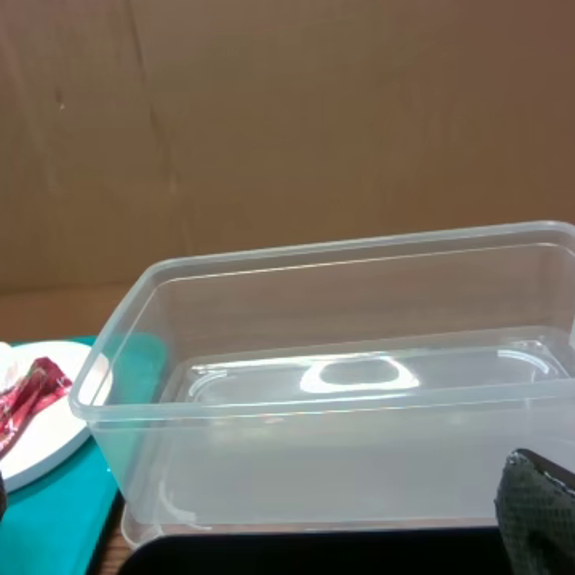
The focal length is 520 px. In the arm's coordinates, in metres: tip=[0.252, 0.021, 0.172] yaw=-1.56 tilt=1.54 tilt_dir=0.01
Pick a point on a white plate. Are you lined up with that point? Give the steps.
White plate: pixel (55, 433)
Going straight down, the gripper lands: below the picture
Error right in the picture ≈ -0.176 m
Error up in the picture ≈ 0.231 m
Picture right, in the arm's axes = (cos(yaw), sin(yaw)) = (cos(-1.56), sin(-1.56)) = (0.011, -1.000)
Picture up, in the arm's axes = (-sin(yaw), cos(yaw)) = (1.000, 0.011)
Move = error right × picture right + error up × picture up = -0.176 × (0.011, -1.000) + 0.231 × (1.000, 0.011) = (0.229, 0.179) m
Goal = tip + move = (0.252, 0.021) + (0.229, 0.179) = (0.481, 0.200) m
Length of the move = √(0.229² + 0.179²) = 0.291 m
Lined up (within 0.02 m)? 0.291 ≥ 0.02, so no
